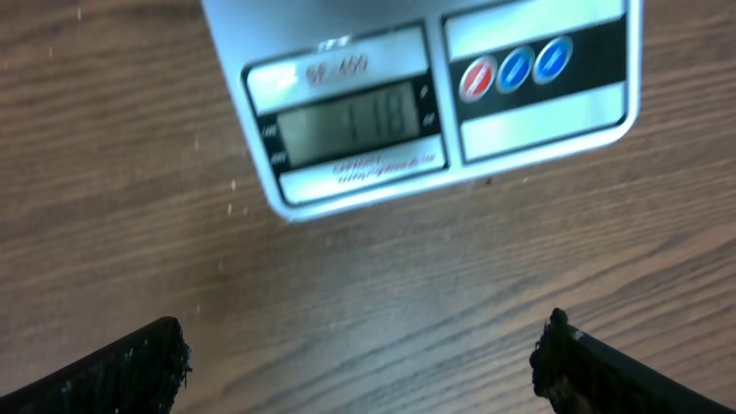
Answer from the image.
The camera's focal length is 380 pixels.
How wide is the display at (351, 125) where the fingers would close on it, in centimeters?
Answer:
2.1 centimeters
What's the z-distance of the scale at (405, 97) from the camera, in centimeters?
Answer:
14.1 centimeters
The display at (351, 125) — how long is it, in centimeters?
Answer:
5.2 centimeters
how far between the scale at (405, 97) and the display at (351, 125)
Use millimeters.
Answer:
23 millimeters
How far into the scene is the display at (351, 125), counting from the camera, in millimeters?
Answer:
143 millimeters
